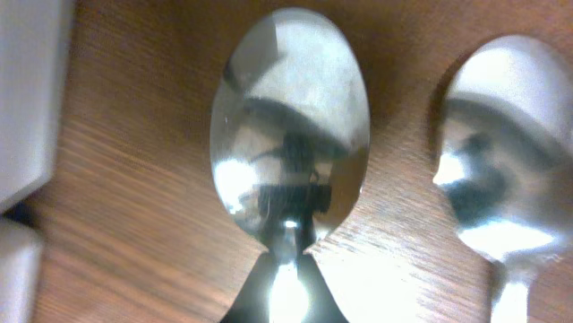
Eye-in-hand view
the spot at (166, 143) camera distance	10.9 cm.
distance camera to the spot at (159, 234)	11.9 cm.
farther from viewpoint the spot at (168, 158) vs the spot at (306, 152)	The spot at (168, 158).
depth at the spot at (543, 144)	8.5 cm.
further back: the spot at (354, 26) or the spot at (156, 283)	The spot at (156, 283).
